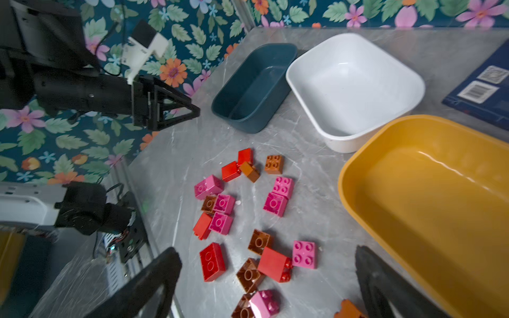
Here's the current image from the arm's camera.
**Determine if the end effector, advanced 5 cm along its pointing direction, would still be short of the small pink lego at pixel (305,253). Yes or no?**
yes

**Tell me the sideways distance I'd have to cover to line up with the yellow bin at pixel (425,180). [centimeters]**
22.7 to the right

**Along the gripper's pointing direction, how far is the fingertip plane from the red lego at pixel (211,255) (centimeters)? Number only.**
14.7

**Would moving the gripper 10 cm in its pointing direction leave it still before the white container at pixel (354,87)? Yes or no?**
yes

**How far past the fingertips, in the pointing direction, is the yellow bin at pixel (425,180) (centimeters)? Number only.**
15.1

